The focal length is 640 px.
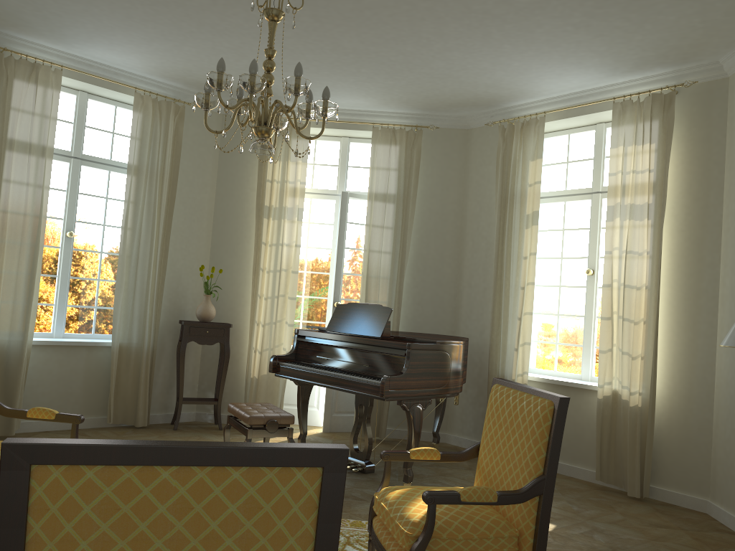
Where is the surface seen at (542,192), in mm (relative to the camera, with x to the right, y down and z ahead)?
(1843, -874, 6713)

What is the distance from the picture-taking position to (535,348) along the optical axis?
662 cm

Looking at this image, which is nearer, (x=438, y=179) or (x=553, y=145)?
(x=553, y=145)

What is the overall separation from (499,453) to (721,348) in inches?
118

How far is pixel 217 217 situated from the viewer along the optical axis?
723 centimetres

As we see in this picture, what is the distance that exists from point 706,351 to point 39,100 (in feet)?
20.3

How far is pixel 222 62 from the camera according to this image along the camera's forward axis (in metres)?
3.09

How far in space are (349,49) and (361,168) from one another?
2136mm

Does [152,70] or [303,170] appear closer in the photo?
[152,70]

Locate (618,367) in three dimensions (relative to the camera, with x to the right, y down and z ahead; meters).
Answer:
(2.18, 0.80, 5.54)

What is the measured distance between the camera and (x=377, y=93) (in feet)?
21.4

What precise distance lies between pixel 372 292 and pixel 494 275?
131cm

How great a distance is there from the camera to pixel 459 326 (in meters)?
6.98

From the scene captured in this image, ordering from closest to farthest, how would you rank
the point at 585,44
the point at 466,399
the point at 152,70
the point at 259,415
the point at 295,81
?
the point at 295,81, the point at 259,415, the point at 585,44, the point at 152,70, the point at 466,399

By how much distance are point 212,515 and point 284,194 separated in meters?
5.94

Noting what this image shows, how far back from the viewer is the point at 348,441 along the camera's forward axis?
663cm

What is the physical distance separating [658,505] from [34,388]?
220 inches

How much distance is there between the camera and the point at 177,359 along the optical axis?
22.4 feet

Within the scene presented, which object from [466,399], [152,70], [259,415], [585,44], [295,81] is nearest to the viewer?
[295,81]

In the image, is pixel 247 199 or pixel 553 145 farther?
pixel 247 199

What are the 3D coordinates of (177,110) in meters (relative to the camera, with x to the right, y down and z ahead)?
(-2.00, -1.75, 6.72)

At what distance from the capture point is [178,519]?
1.27 m

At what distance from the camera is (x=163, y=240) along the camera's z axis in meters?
6.69
